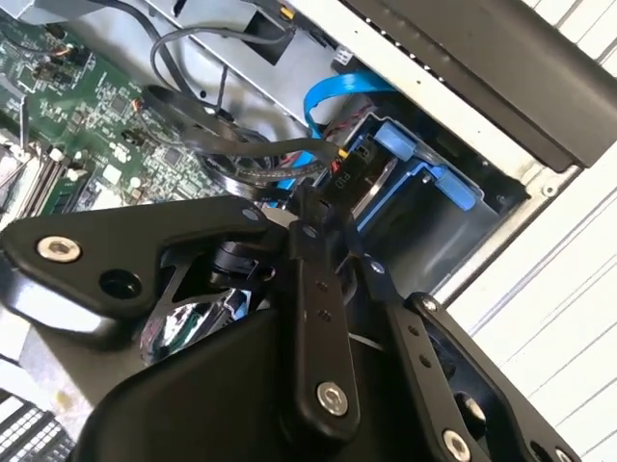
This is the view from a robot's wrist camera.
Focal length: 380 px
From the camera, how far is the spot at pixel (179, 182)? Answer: around 0.31 m
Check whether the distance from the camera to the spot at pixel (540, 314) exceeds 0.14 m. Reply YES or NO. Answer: YES
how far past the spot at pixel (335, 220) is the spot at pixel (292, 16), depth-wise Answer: around 0.04 m
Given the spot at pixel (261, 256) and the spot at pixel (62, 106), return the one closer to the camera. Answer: the spot at pixel (261, 256)
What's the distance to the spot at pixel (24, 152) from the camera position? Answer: around 0.32 m
